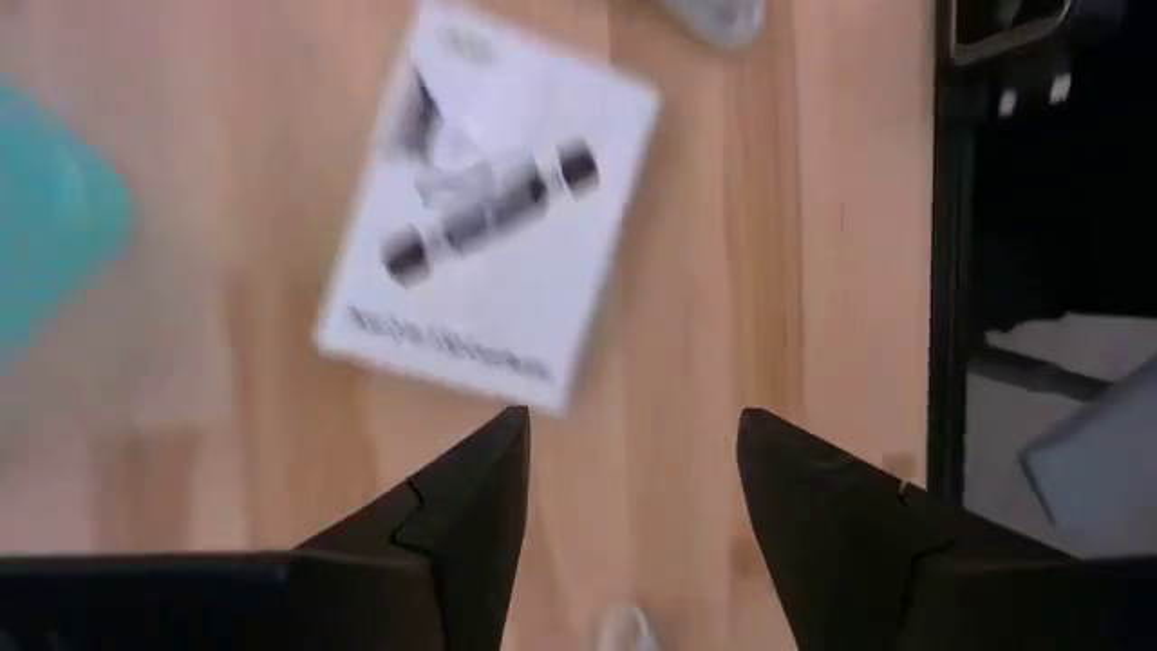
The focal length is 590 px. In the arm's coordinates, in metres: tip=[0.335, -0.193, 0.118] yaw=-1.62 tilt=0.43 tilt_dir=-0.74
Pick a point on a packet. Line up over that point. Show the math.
Packet: pixel (490, 226)
Going straight down, the gripper lands at: (539, 381)
Gap right in the image: about -0.017 m
Gap up in the image: about 0.051 m
Image right, in the arm's axes = (cos(yaw), sin(yaw)) = (cos(-1.62), sin(-1.62)) = (-0.049, -0.999)
Image up, in the arm's axes = (-sin(yaw), cos(yaw)) = (0.999, -0.049)
Move = gap right * image right + gap up * image up = -0.017 * (-0.049, -0.999) + 0.051 * (0.999, -0.049) = (0.052, 0.014) m
New position = tip + move = (0.335, -0.193) + (0.052, 0.014) = (0.387, -0.179) m
Length of the move = sqrt(0.052^2 + 0.014^2) = 0.054 m
Lined up before the move (within 0.02 m)? 0.054 >= 0.02, so no
